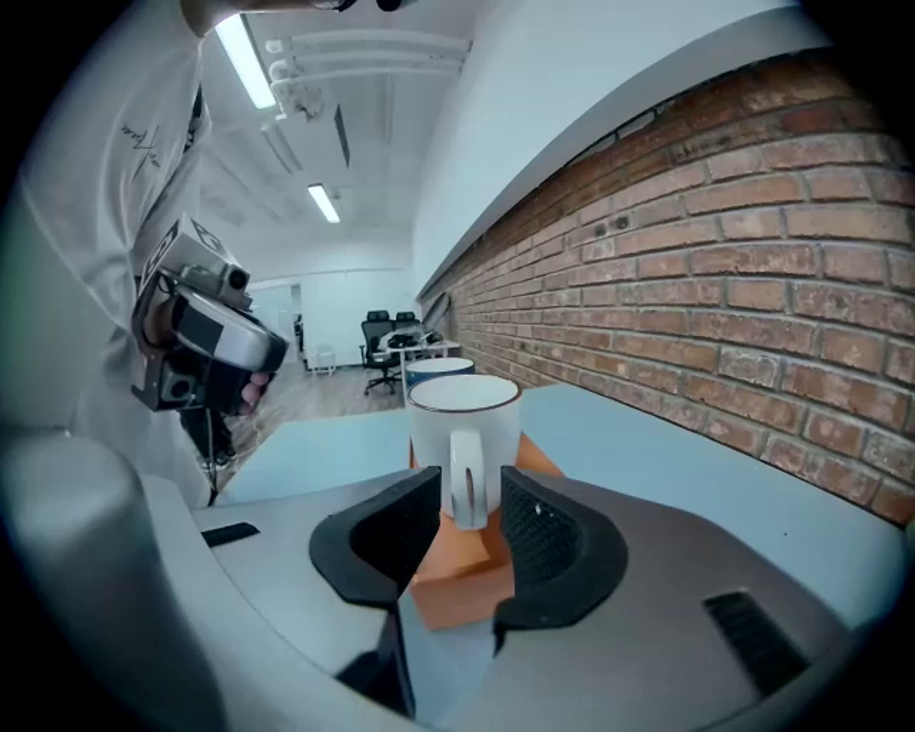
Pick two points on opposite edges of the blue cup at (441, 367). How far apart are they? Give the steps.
Actual size: about 7.0 cm
Edges: (406, 376), (471, 361)
Size in the image = sqrt((471 - 406)^2 + (376 - 361)^2) = 67 px
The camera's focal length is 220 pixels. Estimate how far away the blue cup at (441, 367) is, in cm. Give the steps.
Depth = focal length * actual size / size in the image = 220 * 7.0 / 67 = 23.0 cm
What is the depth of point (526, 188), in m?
0.590
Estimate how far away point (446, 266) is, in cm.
172.8
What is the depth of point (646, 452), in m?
0.278
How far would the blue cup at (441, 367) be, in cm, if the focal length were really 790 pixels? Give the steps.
Depth = focal length * actual size / size in the image = 790 * 7.0 / 67 = 82.5 cm
